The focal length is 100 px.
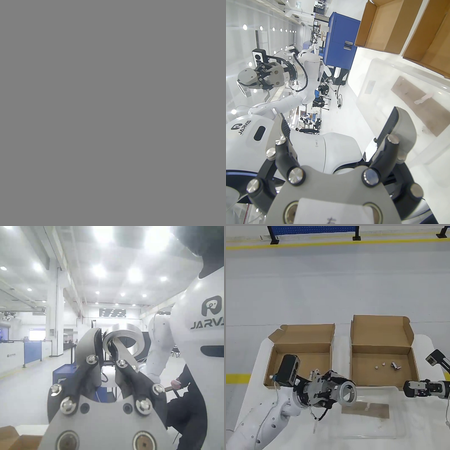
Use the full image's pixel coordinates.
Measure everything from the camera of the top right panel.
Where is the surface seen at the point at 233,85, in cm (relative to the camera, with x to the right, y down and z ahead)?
(-393.9, -99.5, 336.4)

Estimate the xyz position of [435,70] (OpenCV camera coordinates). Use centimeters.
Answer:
(21.7, -9.1, 21.9)

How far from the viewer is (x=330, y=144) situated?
0.491 m

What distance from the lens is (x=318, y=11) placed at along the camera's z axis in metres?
4.536

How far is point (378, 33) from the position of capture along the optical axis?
18.59 inches

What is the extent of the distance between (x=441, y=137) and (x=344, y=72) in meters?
2.294

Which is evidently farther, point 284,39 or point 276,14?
point 284,39

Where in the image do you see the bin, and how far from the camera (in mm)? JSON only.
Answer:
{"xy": [377, 74], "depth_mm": 393}

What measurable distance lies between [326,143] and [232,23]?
5.267 metres

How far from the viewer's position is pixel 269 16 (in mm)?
4304

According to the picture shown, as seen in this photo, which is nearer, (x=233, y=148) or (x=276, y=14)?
(x=233, y=148)

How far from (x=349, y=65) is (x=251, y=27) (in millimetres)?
5205

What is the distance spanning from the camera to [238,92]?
11.814ft

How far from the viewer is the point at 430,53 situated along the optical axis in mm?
258

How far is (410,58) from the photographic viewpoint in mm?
276

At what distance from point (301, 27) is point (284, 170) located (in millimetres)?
7910

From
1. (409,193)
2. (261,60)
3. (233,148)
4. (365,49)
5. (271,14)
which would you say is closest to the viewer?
(409,193)

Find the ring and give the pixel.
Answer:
[242, 88]

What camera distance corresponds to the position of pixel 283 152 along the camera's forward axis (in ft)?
0.244
